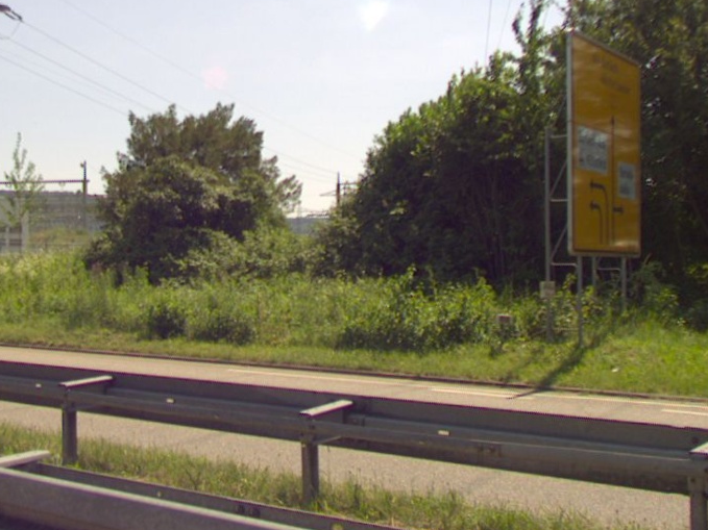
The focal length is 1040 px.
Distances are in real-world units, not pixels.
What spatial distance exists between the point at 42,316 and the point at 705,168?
49.7ft

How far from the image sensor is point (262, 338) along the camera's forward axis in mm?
19400

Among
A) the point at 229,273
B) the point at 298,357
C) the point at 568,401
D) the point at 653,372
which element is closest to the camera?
the point at 568,401

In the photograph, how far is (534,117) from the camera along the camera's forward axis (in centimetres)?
2528

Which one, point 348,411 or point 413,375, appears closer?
point 348,411

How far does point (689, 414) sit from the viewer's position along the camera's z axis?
13.1 m

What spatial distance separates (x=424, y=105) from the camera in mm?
28163

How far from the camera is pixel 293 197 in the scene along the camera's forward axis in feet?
121

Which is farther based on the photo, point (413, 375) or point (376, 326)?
point (376, 326)

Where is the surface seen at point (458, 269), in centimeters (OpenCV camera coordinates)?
(240, 9, 2625)

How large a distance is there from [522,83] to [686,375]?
12.0m

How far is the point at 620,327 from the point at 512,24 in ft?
29.6

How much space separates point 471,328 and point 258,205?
1537 centimetres

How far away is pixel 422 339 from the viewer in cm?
1792

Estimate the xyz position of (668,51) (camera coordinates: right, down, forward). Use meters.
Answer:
(6.29, -4.29, 22.98)

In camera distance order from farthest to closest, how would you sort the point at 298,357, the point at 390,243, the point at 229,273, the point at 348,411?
the point at 229,273 > the point at 390,243 > the point at 298,357 > the point at 348,411

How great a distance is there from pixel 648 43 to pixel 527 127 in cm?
303

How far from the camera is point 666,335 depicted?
17.9 meters

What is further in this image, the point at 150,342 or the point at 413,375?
the point at 150,342

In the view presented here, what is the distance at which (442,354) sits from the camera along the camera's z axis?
57.7 feet

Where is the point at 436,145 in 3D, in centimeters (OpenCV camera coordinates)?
(190, -286, 2617)

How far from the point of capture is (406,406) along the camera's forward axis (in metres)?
12.8

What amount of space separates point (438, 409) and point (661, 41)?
13.3 meters
